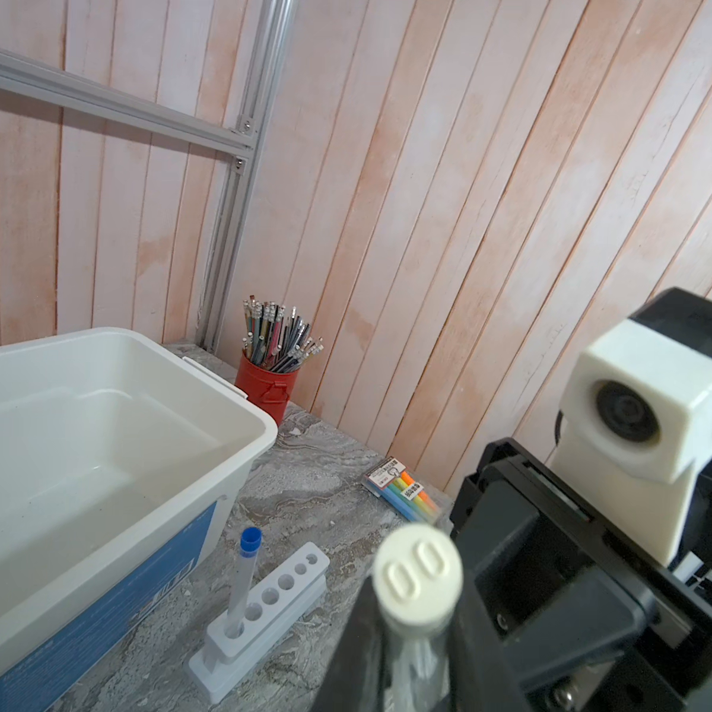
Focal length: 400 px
Does nudging the white cap located at (417,569) toward the left edge of the picture mean closing in on the blue-capped test tube sideways? -> yes
If I stand where the camera is, which way do I move my hand to go from the white cap located at (417,569) to the blue-capped test tube, right or left? -> left
If a sonar at the camera pinged, whose echo would come back first, the white cap located at (417,569) or the blue-capped test tube? -> the white cap
For the white cap located at (417,569) and the blue-capped test tube to be equally far from the camera by moving only the white cap located at (417,569), should the white cap located at (417,569) go away from the camera or toward the camera? -> away from the camera
